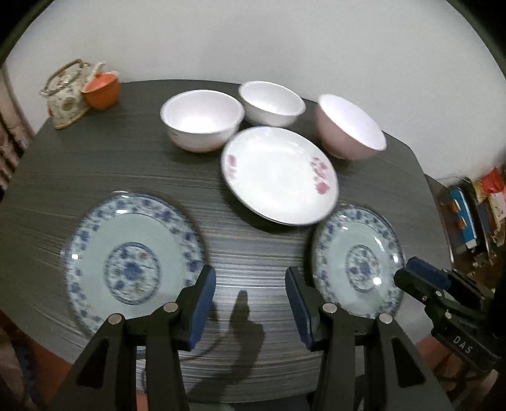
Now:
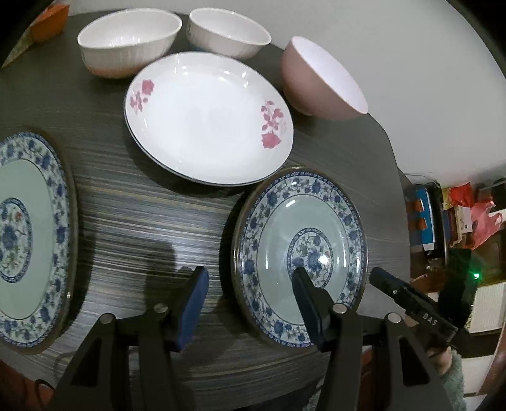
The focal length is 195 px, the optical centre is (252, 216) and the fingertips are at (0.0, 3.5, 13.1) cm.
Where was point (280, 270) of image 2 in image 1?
[342, 276]
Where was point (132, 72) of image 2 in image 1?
[216, 148]
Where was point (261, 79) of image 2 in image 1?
[305, 141]
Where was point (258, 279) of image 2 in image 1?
[330, 283]
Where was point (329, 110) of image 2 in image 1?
[357, 154]
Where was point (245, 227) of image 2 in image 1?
[317, 249]
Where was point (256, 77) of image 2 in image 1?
[301, 140]
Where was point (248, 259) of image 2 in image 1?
[322, 270]
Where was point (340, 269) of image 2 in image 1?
[384, 273]
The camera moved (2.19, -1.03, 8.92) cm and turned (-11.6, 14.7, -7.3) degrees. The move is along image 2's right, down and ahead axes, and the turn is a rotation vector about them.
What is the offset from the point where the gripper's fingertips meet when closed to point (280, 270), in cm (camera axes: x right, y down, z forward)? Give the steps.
Same point in image 1: (342, 276)
Lens distortion: too large to triangulate
Depth ≈ 18.1 cm
Right of the camera ≈ 2.8 cm
Down from the camera ≈ 5.2 cm
From the fingertips = (right, down, depth) − fingertips = (2.8, 5.2, 18.1) − (0.0, 3.5, 13.1) = (2.8, 1.7, 5.0) cm
Would closing now pinch that exact spot? no
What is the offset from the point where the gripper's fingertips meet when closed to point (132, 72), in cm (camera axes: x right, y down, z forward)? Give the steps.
Same point in image 1: (216, 148)
Lens distortion: too large to triangulate
Depth ≈ 12.1 cm
Right of the camera ≈ -11.6 cm
Down from the camera ≈ -14.0 cm
From the fingertips = (right, down, depth) − fingertips = (-11.6, -14.0, 12.1) − (0.0, 3.5, 13.1) = (-11.6, -17.5, -1.0) cm
Would closing now pinch that exact spot? no
